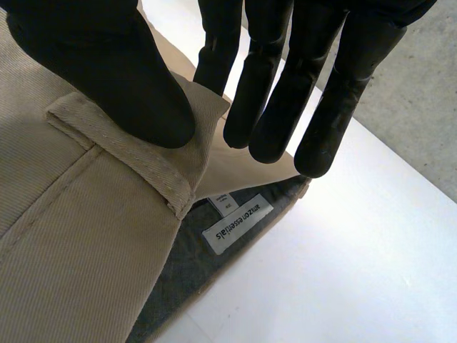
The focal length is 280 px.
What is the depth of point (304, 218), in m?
0.242
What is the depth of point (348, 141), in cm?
44.8
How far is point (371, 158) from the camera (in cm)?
45.3
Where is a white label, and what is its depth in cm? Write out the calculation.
Location: (229, 229)
Edge pixels: (230, 213), (245, 231)
Size in pixels = √((245 − 230)² + (231 − 213)²) = 23 px
True size ≈ 1.6 cm
Depth = focal length × true size / size in pixels = 280 × 1.6 / 23 = 19.5 cm
